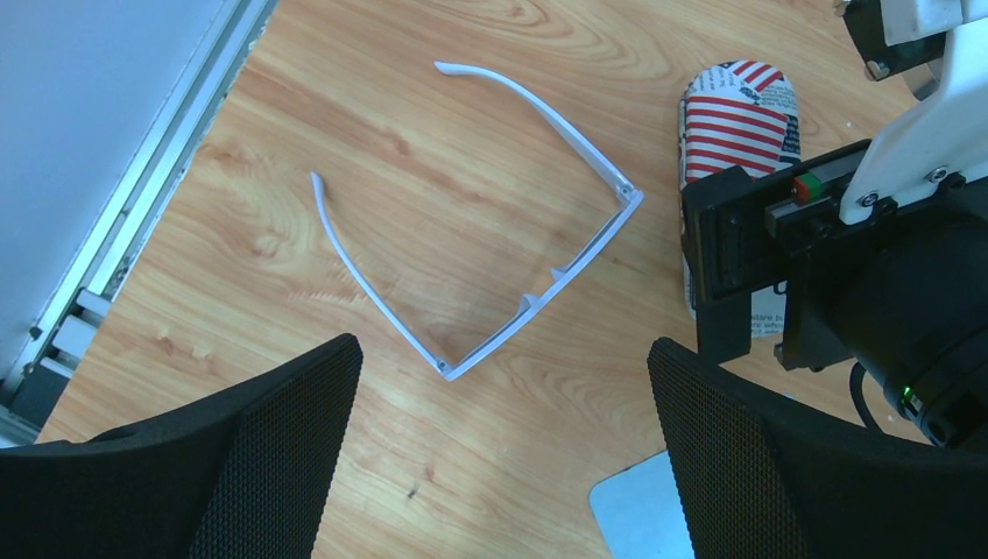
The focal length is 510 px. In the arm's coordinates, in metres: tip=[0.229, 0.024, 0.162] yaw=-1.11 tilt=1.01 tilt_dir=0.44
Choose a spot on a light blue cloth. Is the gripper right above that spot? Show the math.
Light blue cloth: at (636, 507)
Where the gripper would land: (497, 349)
Offset right in the picture: about 0.084 m
Offset up in the picture: about -0.091 m
Picture right, in the arm's axes = (cos(yaw), sin(yaw)) = (cos(-1.11), sin(-1.11)) = (0.445, -0.896)
Picture up, in the arm's axes = (-sin(yaw), cos(yaw)) = (0.896, 0.445)
Move = offset right * picture right + offset up * picture up = 0.084 * (0.445, -0.896) + (-0.091) * (0.896, 0.445) = (-0.044, -0.116) m
Goal = tip + move = (0.229, 0.024) + (-0.044, -0.116) = (0.185, -0.092) m
Distance to move = sqrt((-0.044)^2 + (-0.116)^2) = 0.124 m
Lined up (within 0.02 m)? 0.124 >= 0.02, so no
